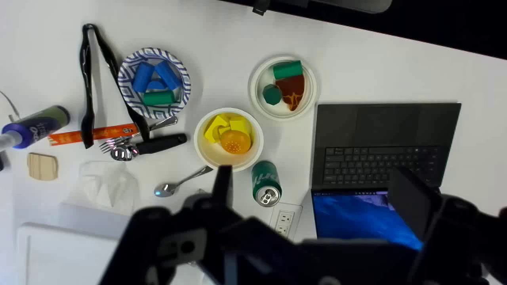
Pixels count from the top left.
Is the laptop's pixel x-coordinate greater than half the image width?
a. no b. yes
b
If this photo were rotated 180 degrees, would the patterned bowl at (x=128, y=80) end up left of centre?
a. no b. yes
a
